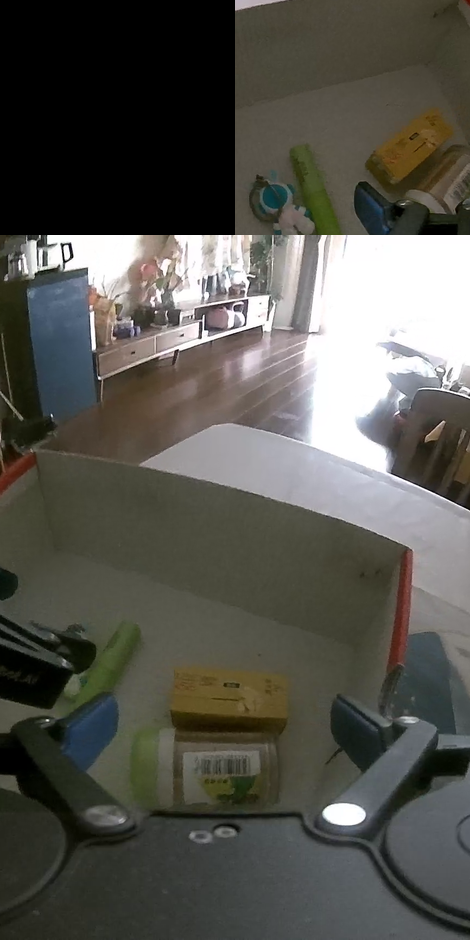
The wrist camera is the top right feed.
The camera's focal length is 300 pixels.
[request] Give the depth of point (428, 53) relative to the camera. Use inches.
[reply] In camera coordinates, point (428, 53) has a depth of 12.0 in.
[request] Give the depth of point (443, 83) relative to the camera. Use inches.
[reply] In camera coordinates, point (443, 83) has a depth of 12.1 in.
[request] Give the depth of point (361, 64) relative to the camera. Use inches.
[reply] In camera coordinates, point (361, 64) has a depth of 10.8 in.
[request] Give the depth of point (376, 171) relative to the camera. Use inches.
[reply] In camera coordinates, point (376, 171) has a depth of 9.4 in.
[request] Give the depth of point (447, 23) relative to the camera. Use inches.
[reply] In camera coordinates, point (447, 23) has a depth of 10.7 in.
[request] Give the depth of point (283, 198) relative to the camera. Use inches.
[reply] In camera coordinates, point (283, 198) has a depth of 8.4 in.
